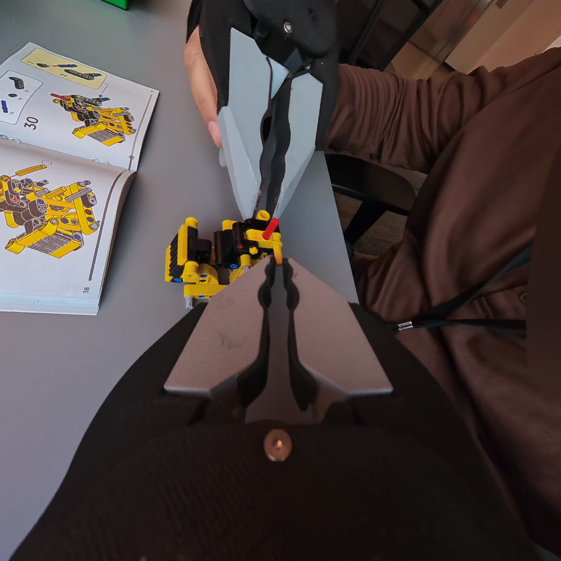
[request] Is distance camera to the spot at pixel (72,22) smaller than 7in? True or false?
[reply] false
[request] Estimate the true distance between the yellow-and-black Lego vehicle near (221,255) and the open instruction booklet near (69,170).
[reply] 4.6in
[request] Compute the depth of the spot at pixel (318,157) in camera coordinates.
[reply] 12.2in
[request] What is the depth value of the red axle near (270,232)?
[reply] 5.5in
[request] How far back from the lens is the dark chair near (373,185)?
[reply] 16.5in
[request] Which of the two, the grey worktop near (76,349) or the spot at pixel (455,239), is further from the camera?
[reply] the spot at pixel (455,239)
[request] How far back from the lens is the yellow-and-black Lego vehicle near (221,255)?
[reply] 5.6in
